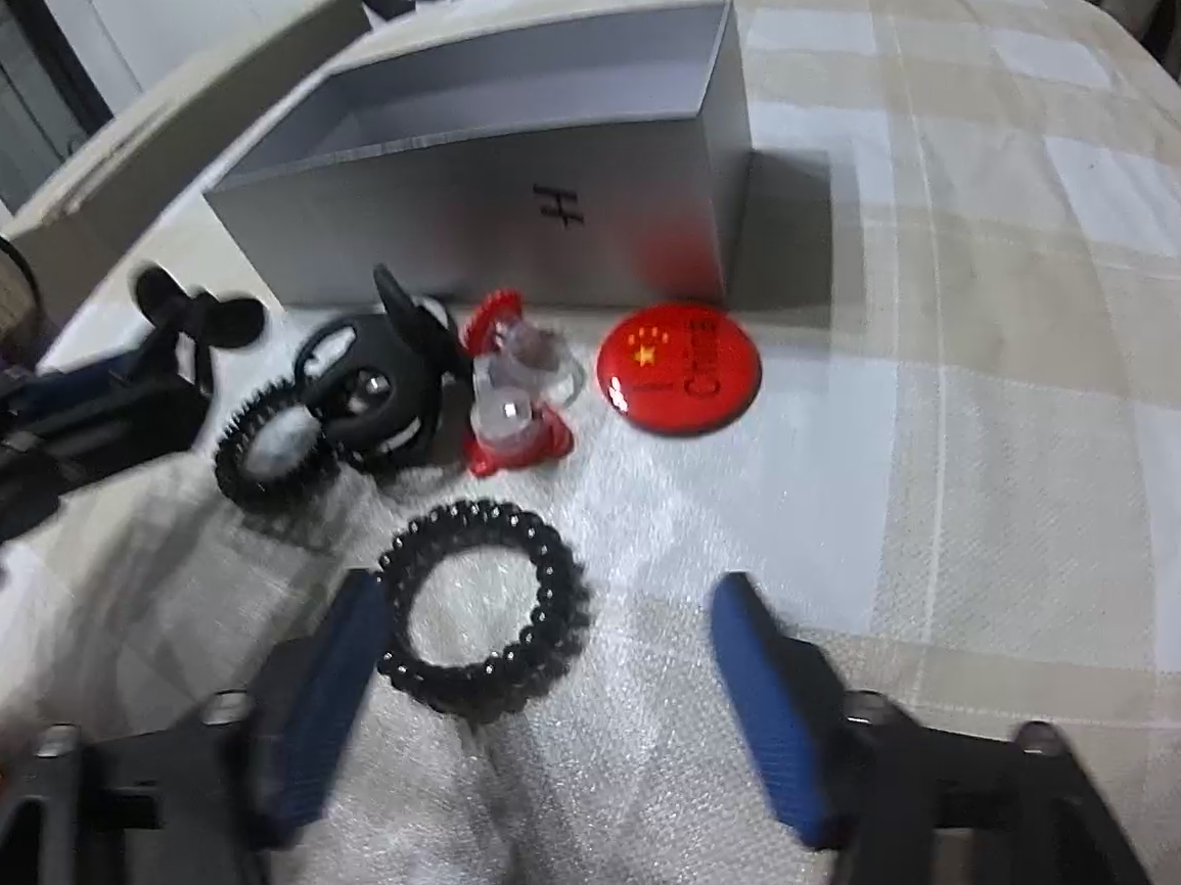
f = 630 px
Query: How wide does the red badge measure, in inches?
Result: 1.7 inches
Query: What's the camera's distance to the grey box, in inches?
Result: 5.9 inches
